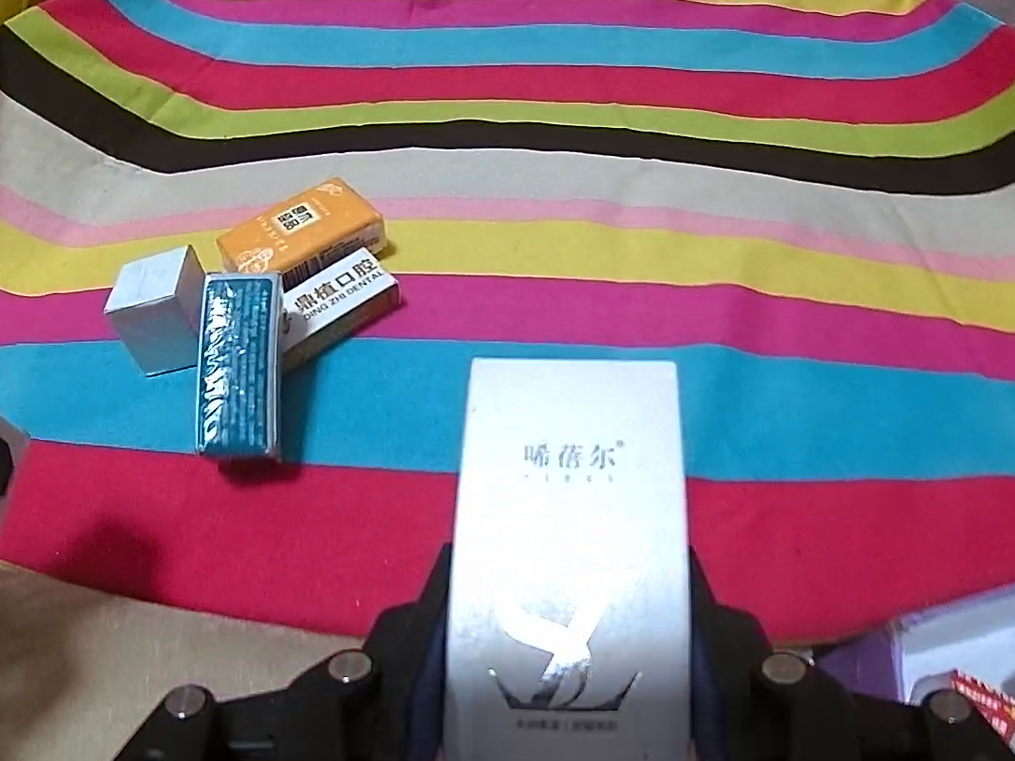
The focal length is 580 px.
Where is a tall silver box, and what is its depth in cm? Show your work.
Pixel: (570, 537)
Endpoints: (450, 579), (689, 580)
Span in the image = √((689 - 450)² + (580 - 579)²) = 239 px
Real span ≈ 4.1 cm
Depth = focal length · real span / span in the image = 580 · 4.1 / 239 = 9.9 cm
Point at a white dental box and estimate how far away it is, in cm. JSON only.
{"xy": [341, 304], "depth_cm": 22.7}
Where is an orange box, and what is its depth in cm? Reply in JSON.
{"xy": [304, 234], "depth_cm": 23.6}
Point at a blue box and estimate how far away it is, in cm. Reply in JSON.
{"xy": [238, 364], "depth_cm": 17.9}
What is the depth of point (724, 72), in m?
0.422
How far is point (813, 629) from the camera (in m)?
0.180
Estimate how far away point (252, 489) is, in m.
0.192
